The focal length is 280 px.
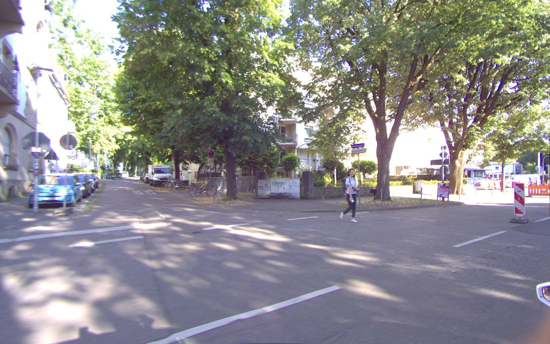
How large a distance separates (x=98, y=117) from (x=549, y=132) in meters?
53.5

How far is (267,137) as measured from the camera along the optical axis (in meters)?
14.6

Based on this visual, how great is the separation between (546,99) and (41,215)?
32.5m

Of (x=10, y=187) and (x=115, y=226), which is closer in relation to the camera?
(x=115, y=226)

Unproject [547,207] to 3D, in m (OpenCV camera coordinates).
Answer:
(11.39, 1.37, 11.89)

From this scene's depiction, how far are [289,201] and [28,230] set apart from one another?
9.66 metres

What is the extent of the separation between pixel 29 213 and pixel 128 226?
18.4 ft

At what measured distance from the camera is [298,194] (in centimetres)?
1629

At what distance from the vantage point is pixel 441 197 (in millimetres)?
17181

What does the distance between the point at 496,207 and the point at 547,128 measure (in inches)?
733

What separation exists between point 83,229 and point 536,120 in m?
35.5

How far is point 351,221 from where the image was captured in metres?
8.78

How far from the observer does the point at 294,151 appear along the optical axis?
33657 mm

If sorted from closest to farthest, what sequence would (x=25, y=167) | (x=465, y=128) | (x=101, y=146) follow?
(x=25, y=167) < (x=465, y=128) < (x=101, y=146)

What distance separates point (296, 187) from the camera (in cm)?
1627

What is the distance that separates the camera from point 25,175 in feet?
59.0

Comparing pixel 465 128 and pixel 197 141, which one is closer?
pixel 197 141

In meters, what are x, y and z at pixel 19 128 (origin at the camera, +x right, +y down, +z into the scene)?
(-15.30, -2.61, 16.72)

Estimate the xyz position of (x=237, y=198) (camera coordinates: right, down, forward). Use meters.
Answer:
(-2.12, 1.26, 15.17)

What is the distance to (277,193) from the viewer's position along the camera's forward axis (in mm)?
16456

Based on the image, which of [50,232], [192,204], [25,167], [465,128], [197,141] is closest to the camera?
[50,232]

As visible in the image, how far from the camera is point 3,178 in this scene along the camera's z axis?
1416cm

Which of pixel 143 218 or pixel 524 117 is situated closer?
pixel 143 218
